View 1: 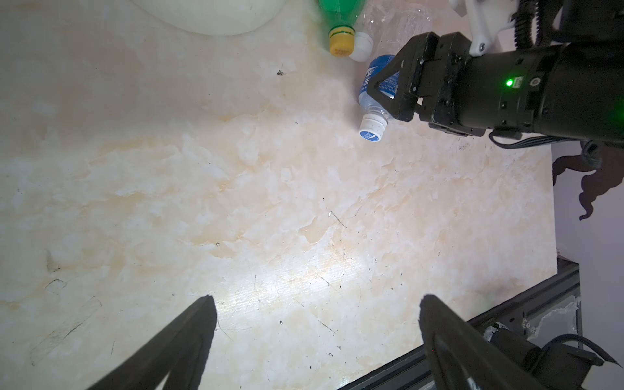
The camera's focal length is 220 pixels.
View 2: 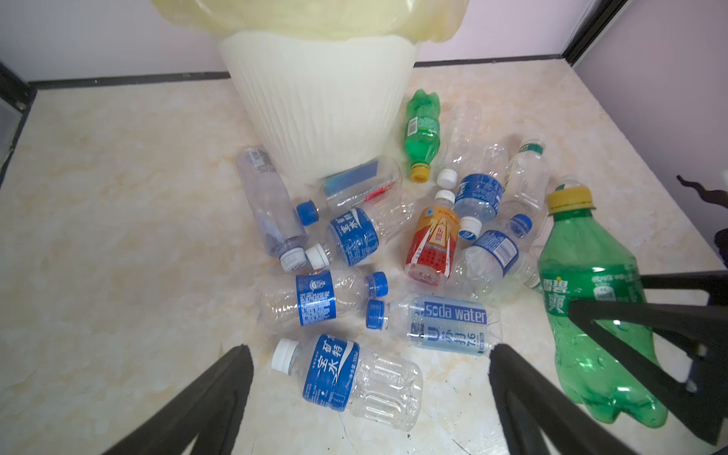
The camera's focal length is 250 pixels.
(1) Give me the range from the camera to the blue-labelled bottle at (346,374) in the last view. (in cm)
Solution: 25.8
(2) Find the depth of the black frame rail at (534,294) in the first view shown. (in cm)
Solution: 45.6
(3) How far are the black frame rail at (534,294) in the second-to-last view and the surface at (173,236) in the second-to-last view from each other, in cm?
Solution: 67.3
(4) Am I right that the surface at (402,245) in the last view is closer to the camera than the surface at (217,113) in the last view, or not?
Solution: yes
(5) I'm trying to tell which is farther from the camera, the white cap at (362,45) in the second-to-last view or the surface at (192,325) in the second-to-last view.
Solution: white cap at (362,45) in the second-to-last view
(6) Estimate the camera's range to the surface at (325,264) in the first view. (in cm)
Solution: 29.9
